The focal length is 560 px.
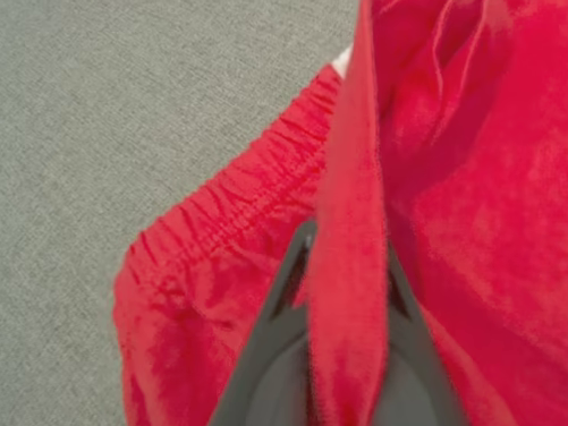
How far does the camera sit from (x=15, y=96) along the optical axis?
263 millimetres

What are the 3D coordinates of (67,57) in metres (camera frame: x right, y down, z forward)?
(-0.100, -0.072, 0.259)

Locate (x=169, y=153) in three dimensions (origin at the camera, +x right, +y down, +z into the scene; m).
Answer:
(-0.041, -0.022, 0.204)

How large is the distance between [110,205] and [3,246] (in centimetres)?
5.0

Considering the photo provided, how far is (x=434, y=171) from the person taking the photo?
0.497 ft

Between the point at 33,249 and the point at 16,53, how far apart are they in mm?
121

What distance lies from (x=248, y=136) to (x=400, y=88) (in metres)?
0.059

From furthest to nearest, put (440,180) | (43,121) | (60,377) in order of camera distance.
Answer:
(43,121), (60,377), (440,180)

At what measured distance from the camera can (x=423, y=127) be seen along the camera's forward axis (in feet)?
0.493

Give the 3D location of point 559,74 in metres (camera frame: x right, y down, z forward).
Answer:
(0.077, -0.039, 0.150)

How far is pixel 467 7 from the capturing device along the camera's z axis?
0.498 ft

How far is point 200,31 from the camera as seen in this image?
22.7 cm

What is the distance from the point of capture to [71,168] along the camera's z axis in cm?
22.3

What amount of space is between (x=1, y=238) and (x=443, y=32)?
0.181 metres

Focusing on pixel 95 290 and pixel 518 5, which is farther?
pixel 95 290

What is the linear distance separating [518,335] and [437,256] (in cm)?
2.7

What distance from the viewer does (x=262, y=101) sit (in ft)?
0.643

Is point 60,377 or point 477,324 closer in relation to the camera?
point 477,324

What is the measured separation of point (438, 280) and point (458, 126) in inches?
1.77

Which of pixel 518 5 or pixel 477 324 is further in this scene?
pixel 518 5

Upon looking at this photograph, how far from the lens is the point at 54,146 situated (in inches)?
9.20

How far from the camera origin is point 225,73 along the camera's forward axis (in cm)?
21.1

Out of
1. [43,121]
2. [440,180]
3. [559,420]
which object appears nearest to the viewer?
[559,420]
